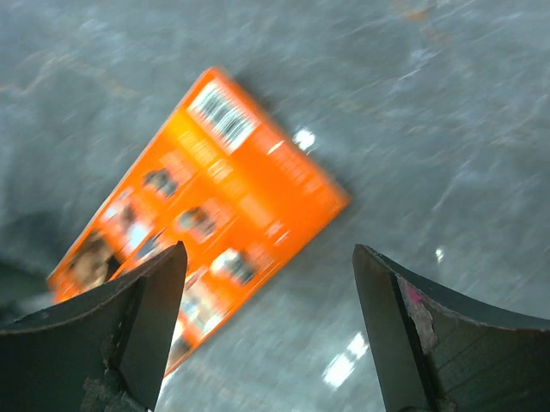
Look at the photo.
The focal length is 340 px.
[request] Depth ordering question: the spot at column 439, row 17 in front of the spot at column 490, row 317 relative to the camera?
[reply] no
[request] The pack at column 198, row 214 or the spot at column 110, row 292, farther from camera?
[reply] the pack at column 198, row 214
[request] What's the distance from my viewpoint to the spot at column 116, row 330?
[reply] 8.4 cm
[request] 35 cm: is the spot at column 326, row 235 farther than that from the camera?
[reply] no
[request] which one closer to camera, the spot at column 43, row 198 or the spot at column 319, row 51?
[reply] the spot at column 319, row 51
